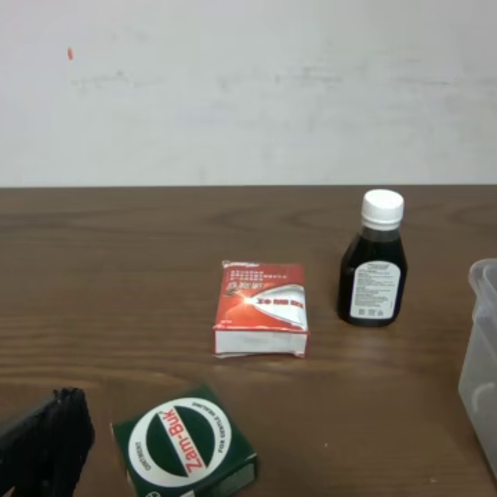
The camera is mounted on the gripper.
Width of the small dark bottle at pixel x=373, y=262 greater than 10 centimetres?
Answer: no
Tell me the width of the white cap at pixel x=381, y=200 in the real world. Answer in centimeters.
Answer: 2.9 centimetres
